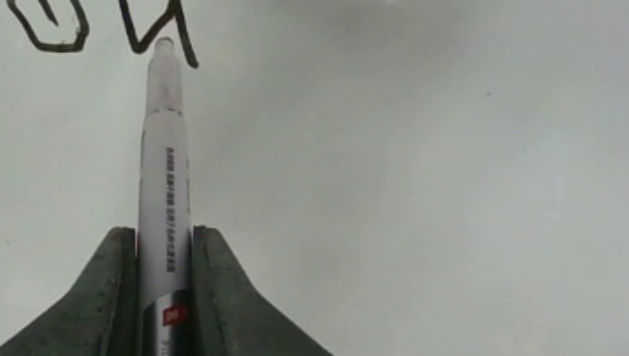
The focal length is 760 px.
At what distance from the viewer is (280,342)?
0.295 feet

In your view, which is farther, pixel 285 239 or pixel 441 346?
pixel 441 346

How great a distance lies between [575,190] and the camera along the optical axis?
24.5 centimetres

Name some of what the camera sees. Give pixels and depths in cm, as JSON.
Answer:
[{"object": "whiteboard", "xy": [506, 127], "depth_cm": 23.3}, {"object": "marker", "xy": [162, 163], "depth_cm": 13.4}]

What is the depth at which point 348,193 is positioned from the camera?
0.827ft

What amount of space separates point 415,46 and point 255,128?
5.5 centimetres

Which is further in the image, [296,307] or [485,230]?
[296,307]

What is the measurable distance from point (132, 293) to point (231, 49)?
0.13 metres

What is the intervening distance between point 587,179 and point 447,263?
52mm

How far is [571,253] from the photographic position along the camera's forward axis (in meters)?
0.26

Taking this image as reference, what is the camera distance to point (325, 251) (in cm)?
26.8

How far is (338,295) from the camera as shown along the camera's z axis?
0.28m

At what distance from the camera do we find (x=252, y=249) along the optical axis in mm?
270

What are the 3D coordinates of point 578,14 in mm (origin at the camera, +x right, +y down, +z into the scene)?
(67, -42, 210)

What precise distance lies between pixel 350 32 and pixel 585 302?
0.13 m

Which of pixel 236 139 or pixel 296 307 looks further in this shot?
pixel 296 307

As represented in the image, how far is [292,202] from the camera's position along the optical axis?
0.26 metres

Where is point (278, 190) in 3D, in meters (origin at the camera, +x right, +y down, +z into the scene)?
(-0.013, 0.004, 0.253)
